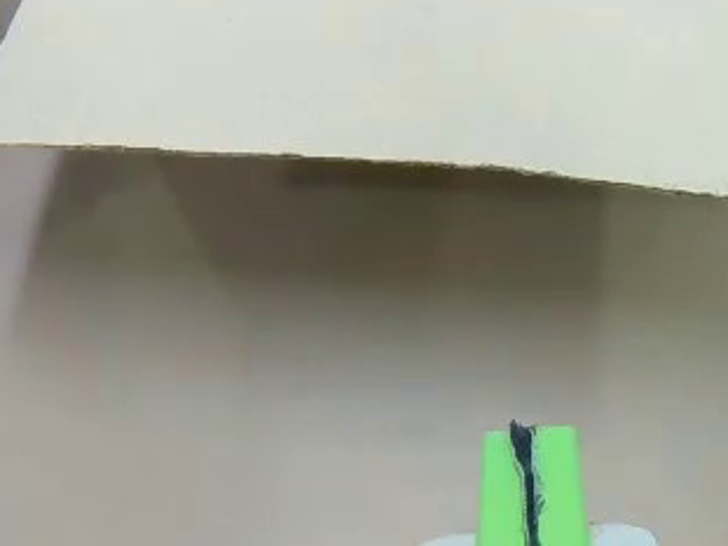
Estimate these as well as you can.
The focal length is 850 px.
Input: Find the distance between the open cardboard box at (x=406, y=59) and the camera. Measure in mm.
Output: 314 mm
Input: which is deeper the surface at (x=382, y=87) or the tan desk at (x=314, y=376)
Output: the tan desk at (x=314, y=376)
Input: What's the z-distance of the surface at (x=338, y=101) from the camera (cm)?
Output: 30.6 cm
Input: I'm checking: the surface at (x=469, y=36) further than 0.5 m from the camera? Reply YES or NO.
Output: NO
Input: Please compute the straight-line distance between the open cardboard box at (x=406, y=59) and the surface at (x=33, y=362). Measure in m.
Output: 0.220 m
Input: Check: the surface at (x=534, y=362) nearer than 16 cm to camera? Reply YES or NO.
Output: NO
